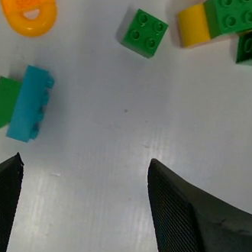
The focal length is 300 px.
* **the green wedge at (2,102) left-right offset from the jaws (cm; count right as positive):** -7.3
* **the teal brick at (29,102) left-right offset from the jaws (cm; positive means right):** -5.0
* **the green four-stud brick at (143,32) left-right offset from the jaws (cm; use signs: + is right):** +4.7
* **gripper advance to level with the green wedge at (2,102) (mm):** 94
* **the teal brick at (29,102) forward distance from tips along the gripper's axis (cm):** 9.5
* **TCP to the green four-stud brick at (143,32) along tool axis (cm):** 15.6
